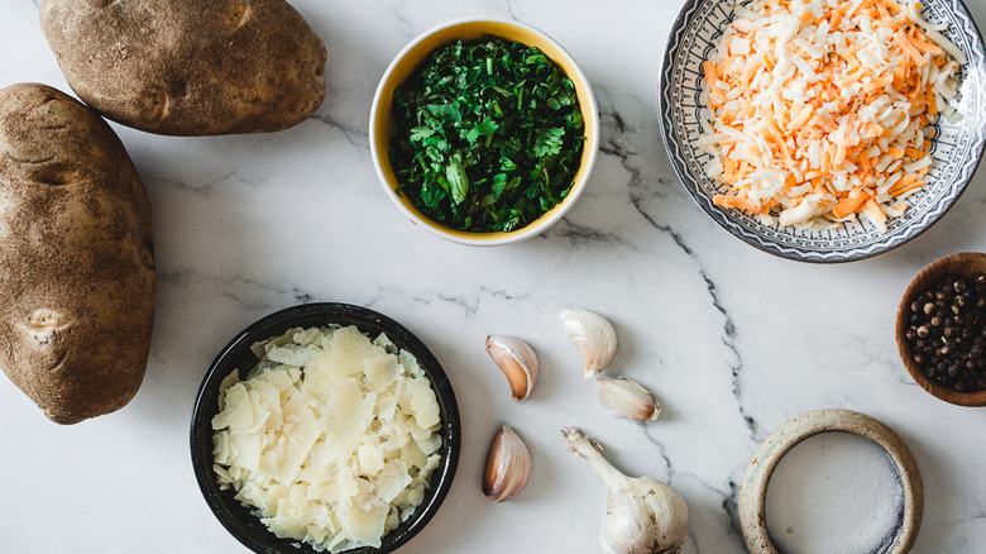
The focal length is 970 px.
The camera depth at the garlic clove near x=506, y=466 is 0.436 m.
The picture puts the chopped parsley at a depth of 0.406 m.
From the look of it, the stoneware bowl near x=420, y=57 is 0.419 m from the camera.
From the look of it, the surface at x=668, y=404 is 0.450 m from the camera.
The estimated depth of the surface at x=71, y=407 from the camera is 0.400 m.
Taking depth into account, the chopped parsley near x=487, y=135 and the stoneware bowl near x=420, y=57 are 0.048 m apart.
